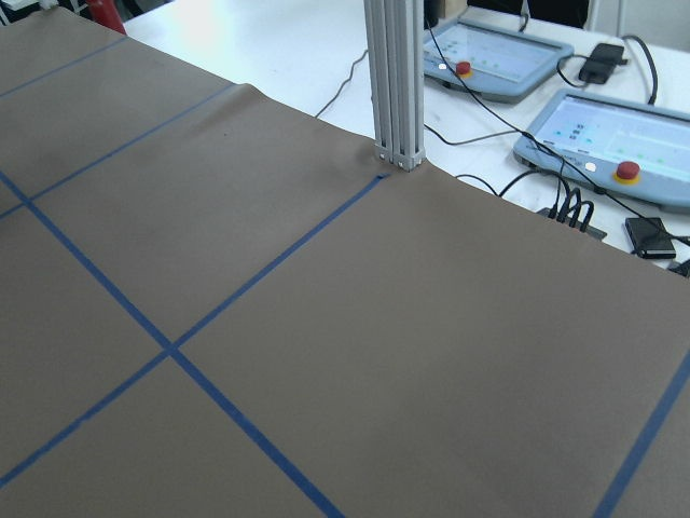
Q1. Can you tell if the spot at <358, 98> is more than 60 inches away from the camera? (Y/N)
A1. N

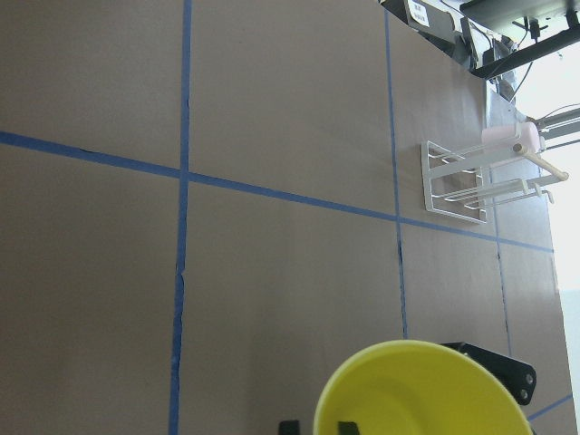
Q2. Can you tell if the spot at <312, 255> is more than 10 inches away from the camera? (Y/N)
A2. Y

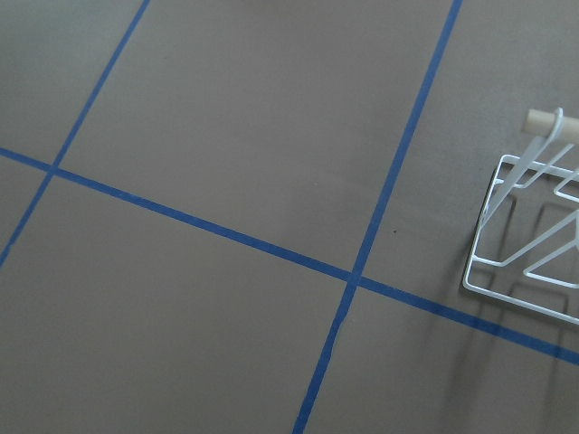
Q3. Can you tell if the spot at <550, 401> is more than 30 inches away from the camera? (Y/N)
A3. N

